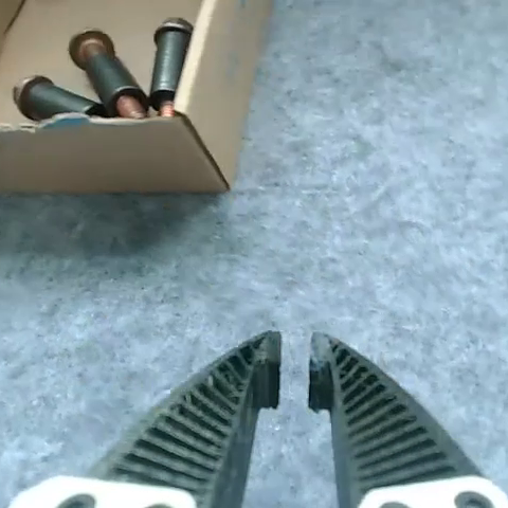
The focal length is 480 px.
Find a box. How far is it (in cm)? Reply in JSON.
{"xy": [69, 153], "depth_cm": 17.7}
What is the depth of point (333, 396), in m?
0.10
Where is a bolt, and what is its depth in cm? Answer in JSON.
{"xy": [121, 94], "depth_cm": 20.2}
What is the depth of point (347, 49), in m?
0.22
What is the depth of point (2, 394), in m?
0.18
